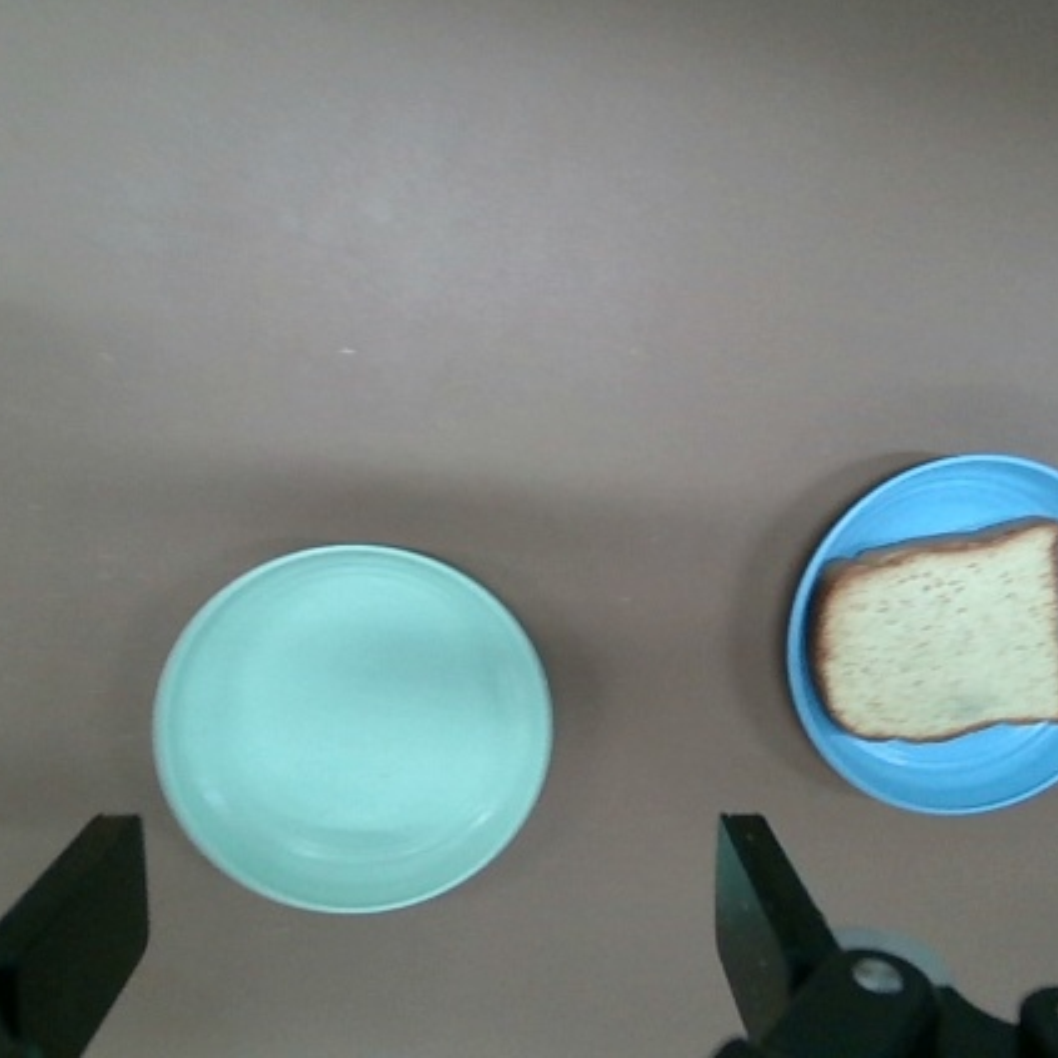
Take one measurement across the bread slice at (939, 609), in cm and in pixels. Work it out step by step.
True size ≈ 10.9 cm
Edge pixels: (929, 539), (958, 735)
Size in the image = sqrt((958 - 929)^2 + (735 - 539)^2) = 198 px
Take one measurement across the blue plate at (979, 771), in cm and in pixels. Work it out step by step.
True size ≈ 19.6 cm
Edge pixels: (967, 456), (967, 811)
Size in the image = 811 - 456 = 355 px
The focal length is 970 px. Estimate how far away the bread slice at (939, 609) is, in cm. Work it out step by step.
Depth = focal length * true size / size in the image = 970 * 10.9 / 198 = 53.4 cm
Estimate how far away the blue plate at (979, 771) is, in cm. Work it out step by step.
Depth = focal length * true size / size in the image = 970 * 19.6 / 355 = 53.6 cm
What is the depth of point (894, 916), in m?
0.560
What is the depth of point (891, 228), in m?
0.508
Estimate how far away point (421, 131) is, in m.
0.483
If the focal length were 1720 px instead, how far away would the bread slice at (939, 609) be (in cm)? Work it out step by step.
Depth = focal length * true size / size in the image = 1720 * 10.9 / 198 = 94.7 cm
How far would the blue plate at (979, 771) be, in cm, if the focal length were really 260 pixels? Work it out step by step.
Depth = focal length * true size / size in the image = 260 * 19.6 / 355 = 14.4 cm
